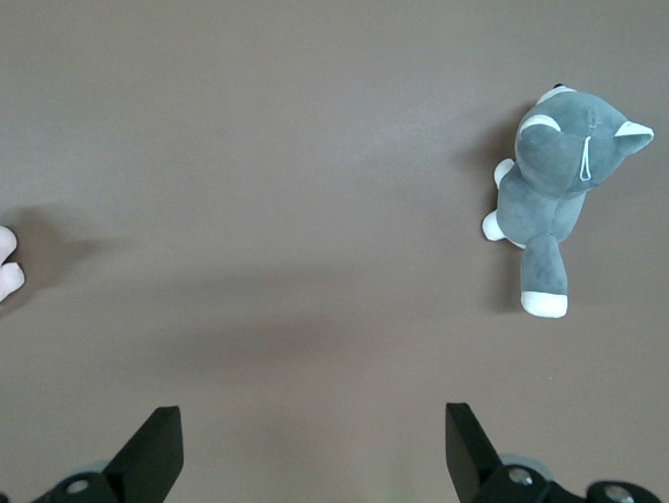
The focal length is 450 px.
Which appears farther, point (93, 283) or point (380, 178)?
point (93, 283)

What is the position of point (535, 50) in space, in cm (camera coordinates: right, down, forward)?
(26.8, -26.8, 58.4)

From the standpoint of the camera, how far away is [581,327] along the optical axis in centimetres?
63.5

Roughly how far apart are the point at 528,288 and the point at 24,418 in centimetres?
75.8

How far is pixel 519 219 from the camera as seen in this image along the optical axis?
21.49 inches

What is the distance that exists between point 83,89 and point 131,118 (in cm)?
7.6

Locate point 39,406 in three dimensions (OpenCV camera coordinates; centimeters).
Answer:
(-45.2, 23.8, 69.1)

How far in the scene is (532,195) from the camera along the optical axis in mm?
525

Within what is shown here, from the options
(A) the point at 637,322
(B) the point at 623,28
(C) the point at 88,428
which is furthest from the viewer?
(C) the point at 88,428

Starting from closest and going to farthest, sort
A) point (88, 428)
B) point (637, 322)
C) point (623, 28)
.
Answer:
point (623, 28), point (637, 322), point (88, 428)

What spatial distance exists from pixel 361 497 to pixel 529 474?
0.675m

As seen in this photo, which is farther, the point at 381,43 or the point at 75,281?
the point at 75,281

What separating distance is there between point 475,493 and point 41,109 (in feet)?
2.389

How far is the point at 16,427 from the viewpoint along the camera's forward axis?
698 mm

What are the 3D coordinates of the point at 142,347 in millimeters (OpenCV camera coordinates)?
(-285, 143, 670)

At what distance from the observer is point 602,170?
470mm

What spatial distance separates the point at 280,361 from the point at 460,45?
1.666ft

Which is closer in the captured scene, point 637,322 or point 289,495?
point 637,322

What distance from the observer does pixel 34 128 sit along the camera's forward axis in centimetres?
63.0

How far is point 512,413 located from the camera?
2.162ft

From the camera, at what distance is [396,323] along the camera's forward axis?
0.647 metres

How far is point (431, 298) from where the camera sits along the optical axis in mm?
639

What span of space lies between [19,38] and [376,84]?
0.492 metres
